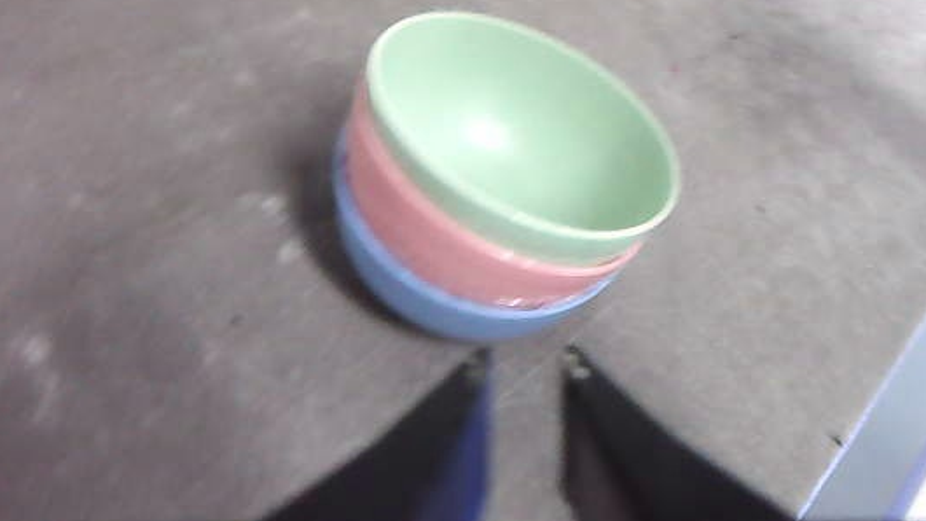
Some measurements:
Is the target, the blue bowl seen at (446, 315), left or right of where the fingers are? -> Left
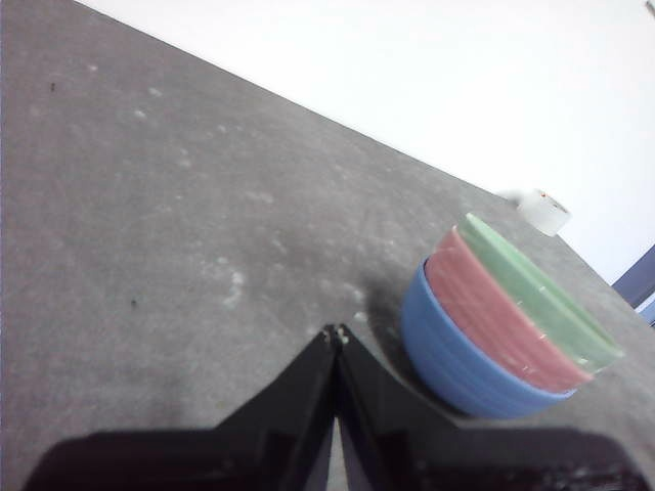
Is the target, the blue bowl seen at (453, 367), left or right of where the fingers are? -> Right
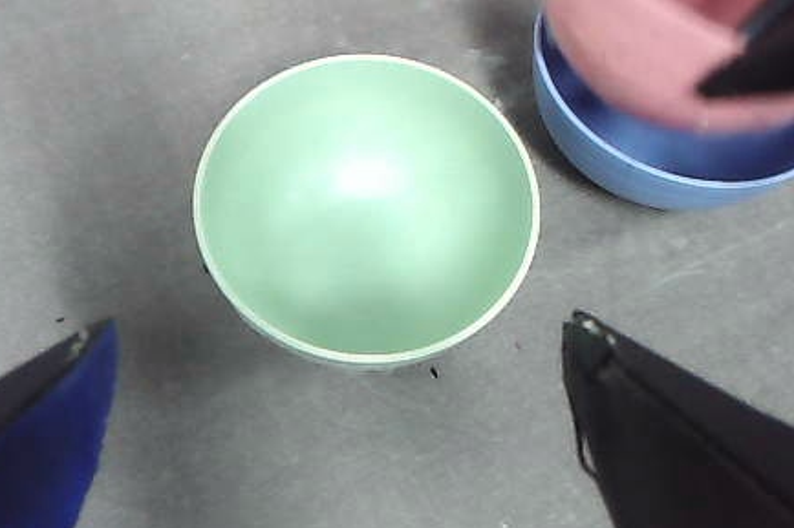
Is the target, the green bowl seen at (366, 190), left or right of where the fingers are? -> Right
